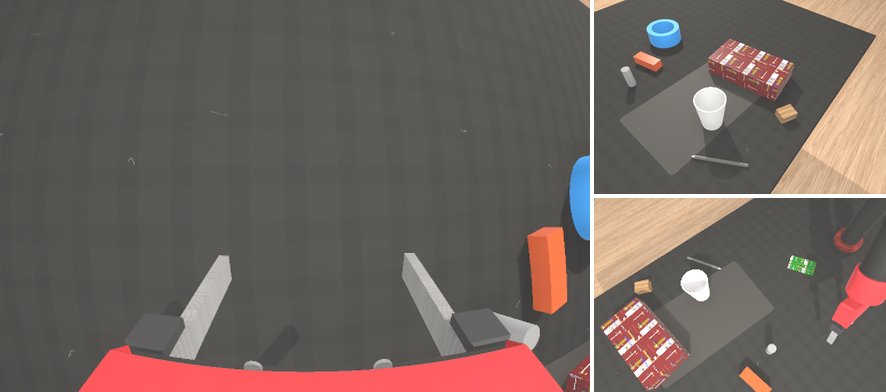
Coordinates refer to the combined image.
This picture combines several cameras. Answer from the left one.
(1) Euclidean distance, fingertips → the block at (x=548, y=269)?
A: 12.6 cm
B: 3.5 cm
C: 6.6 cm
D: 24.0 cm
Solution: D
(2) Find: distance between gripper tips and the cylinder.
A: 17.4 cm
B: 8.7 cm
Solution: A
